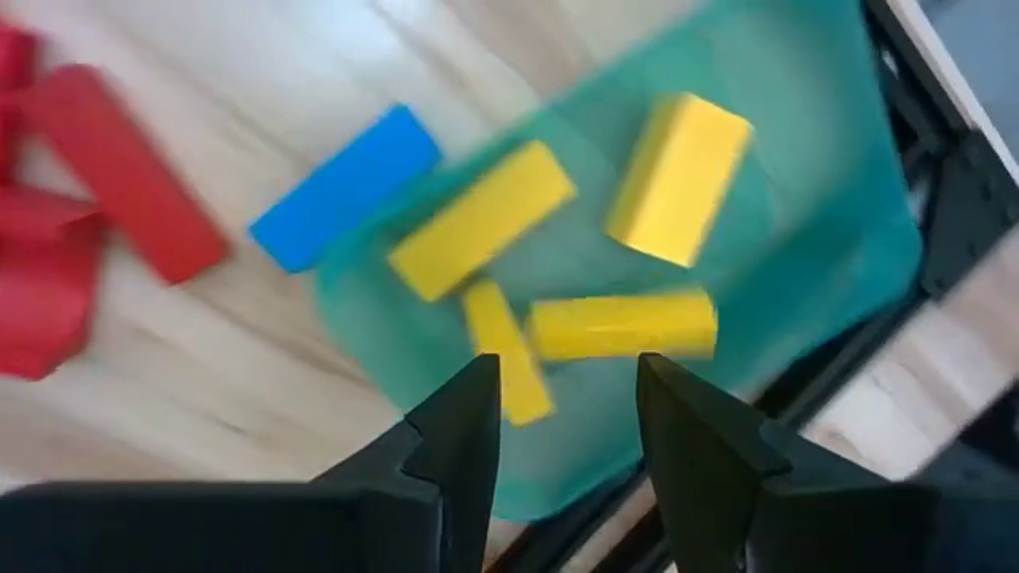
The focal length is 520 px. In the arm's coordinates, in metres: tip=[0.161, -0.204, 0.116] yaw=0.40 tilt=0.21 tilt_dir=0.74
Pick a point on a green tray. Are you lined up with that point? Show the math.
Green tray: at (828, 239)
Where the gripper would land: (493, 262)
Gap right in the picture ~ 0.144 m
Gap up in the picture ~ 0.007 m
Picture right, in the arm's axes = (cos(yaw), sin(yaw)) = (cos(0.40), sin(0.40)) = (0.921, 0.389)
Picture up, in the arm's axes = (-sin(yaw), cos(yaw)) = (-0.389, 0.921)
Move = gap right * picture right + gap up * picture up = 0.144 * (0.921, 0.389) + 0.007 * (-0.389, 0.921) = (0.130, 0.062) m
New position = tip + move = (0.161, -0.204) + (0.130, 0.062) = (0.291, -0.142) m
Distance to move = sqrt(0.130**2 + 0.062**2) = 0.144 m
Lined up (within 0.02 m)? 0.144 >= 0.02, so no
